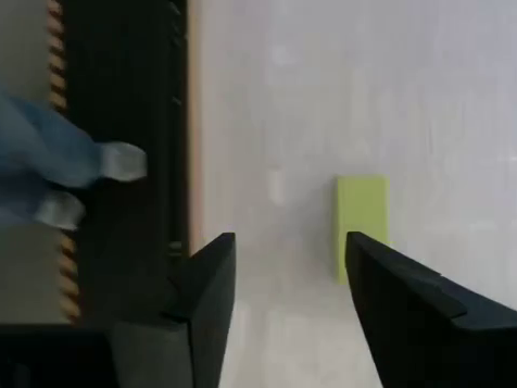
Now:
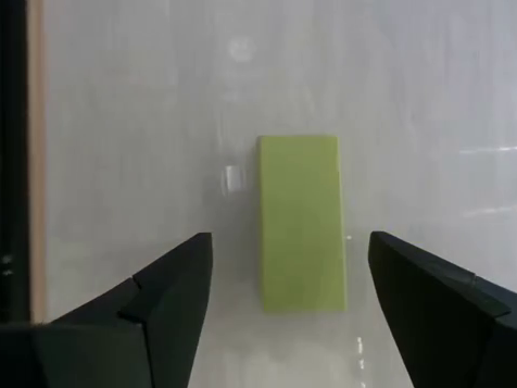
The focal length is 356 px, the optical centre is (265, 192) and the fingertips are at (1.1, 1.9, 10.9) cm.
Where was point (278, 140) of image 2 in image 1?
[349, 180]
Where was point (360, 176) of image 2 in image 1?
[400, 201]
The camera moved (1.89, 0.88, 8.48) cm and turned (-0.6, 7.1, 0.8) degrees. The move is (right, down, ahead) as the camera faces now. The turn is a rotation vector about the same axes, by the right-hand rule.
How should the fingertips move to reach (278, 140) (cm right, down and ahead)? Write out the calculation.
Match in image 1: (349, 180)
Lens distortion: small
Without the rotation = (349, 180) rotated by (0.6, -7.1, -0.8) degrees = (303, 176)
Parallax in y = 176 - 140 = 36 px
Pixels from centre = 176 - 192 = -16 px
Depth = (focal length * move down - pixels from centre * move ahead) / parallax = (356 * 0.88 - (-16) * 8.48) / 36 = (313.28 - (-135.68)) / 36 = 448.96 / 36 = 12.5 cm
Right of the camera = (x - centre x) * depth / focal length = (278 - 265) * 12.5 / 356 = 0.5 cm
Down from the camera = (y - centre y) * depth / focal length = (140 - 192) * 12.5 / 356 = -1.8 cm
From the fingertips = (right, down, depth) - fingertips = (0.5, -1.8, 12.5) - (1.1, 1.9, 10.9) = (-0.6, -3.7, 1.6) cm
Between the fingers? no
